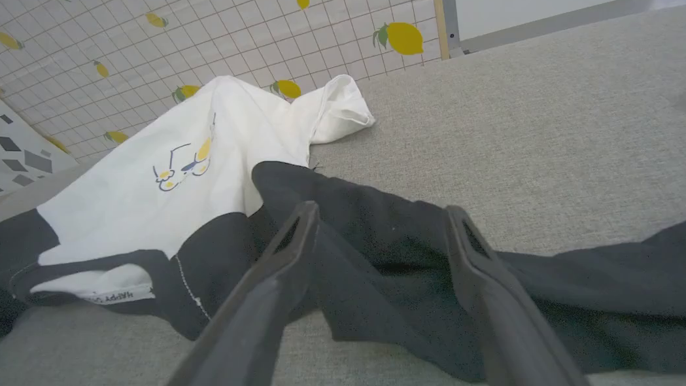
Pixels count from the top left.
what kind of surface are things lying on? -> a plain grey fabric surface
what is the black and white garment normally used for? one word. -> wearing
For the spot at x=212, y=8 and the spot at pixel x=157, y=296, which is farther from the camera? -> spot at x=212, y=8
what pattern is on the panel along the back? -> it has yellow lemons with green leaves over a grid of thin lines.
